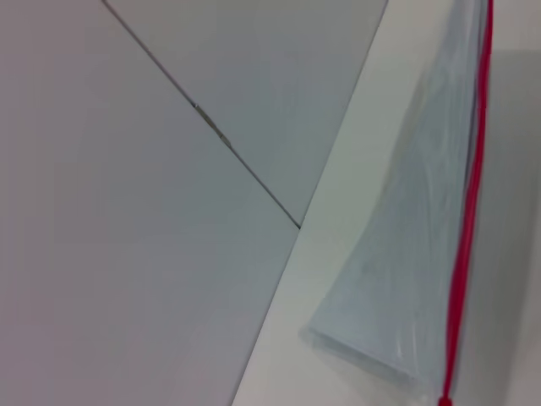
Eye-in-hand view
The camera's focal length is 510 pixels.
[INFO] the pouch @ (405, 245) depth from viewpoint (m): 0.404
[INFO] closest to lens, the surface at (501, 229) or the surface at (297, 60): surface at (501, 229)
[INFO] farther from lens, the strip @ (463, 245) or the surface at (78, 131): strip @ (463, 245)
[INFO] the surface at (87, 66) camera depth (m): 0.316
